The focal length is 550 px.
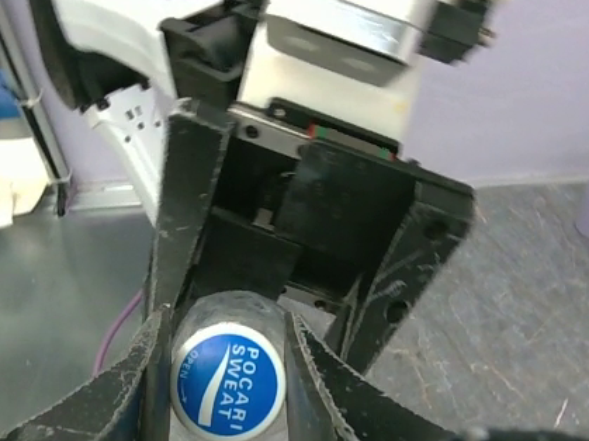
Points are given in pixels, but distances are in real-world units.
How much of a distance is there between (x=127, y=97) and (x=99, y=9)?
11.7cm

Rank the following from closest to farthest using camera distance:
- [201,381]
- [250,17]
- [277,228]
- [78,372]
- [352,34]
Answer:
[201,381] → [352,34] → [277,228] → [250,17] → [78,372]

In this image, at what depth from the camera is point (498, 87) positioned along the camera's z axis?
83.0 centimetres

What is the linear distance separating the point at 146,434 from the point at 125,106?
480mm

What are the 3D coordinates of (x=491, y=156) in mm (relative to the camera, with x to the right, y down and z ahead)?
(311, -101, 918)

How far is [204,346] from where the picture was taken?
11.7cm

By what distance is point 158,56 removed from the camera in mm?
354

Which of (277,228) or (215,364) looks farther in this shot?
(277,228)

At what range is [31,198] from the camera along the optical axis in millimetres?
822

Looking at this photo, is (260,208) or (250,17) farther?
(250,17)

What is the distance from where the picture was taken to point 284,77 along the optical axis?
19.1 cm

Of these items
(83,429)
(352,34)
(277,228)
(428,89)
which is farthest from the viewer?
(428,89)

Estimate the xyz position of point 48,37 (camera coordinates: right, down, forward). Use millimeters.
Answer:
(-210, -157, 457)

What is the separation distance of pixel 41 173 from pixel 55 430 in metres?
0.871

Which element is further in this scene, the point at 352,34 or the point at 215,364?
the point at 352,34

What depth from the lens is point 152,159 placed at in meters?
0.526

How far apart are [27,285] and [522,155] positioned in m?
0.784

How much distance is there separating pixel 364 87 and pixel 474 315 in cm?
57.6

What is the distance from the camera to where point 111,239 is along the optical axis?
793mm

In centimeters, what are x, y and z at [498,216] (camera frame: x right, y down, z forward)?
(29.1, -0.4, 82.5)

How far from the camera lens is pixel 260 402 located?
3.46 inches

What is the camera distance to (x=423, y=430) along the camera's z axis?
7.8 cm

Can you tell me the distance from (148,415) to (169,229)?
11.6 cm
